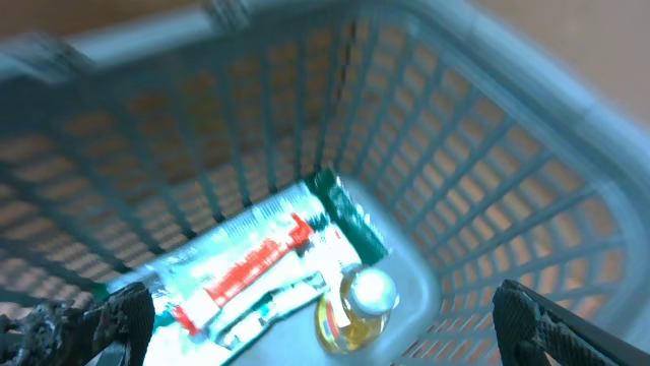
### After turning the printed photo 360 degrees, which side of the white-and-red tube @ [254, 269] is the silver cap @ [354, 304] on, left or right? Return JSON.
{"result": "right"}

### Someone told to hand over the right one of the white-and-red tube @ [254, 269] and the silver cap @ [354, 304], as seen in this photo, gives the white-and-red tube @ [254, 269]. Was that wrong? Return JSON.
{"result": "yes"}

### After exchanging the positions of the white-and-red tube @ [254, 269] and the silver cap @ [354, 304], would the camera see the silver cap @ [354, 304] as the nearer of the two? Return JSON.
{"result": "no"}

